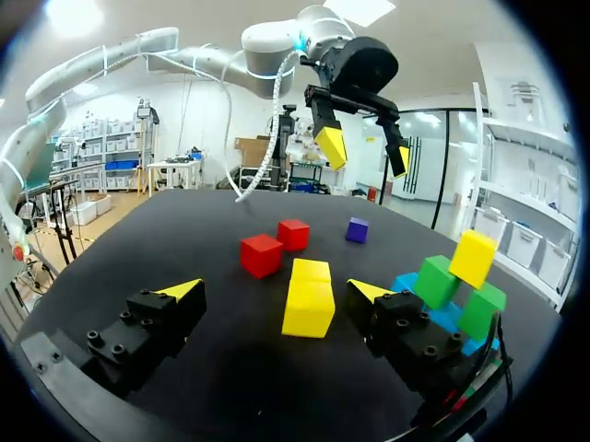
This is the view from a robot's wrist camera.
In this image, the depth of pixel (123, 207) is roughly 2.31 meters.
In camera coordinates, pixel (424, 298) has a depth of 0.11 meters.
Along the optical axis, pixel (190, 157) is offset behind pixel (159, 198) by 1.85 meters.
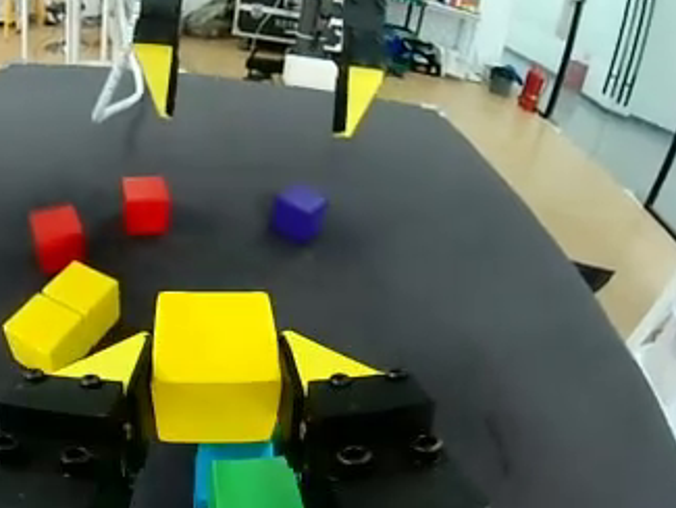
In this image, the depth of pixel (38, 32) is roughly 2.72 meters.
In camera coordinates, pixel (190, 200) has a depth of 0.33 meters.
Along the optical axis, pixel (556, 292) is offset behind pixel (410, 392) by 0.28 meters.
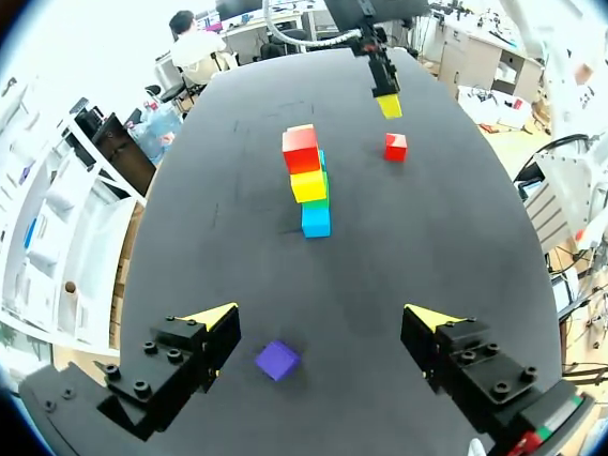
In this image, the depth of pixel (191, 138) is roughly 0.44 meters.
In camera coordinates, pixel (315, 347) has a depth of 0.22 meters.
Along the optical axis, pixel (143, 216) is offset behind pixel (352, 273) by 0.11 meters.
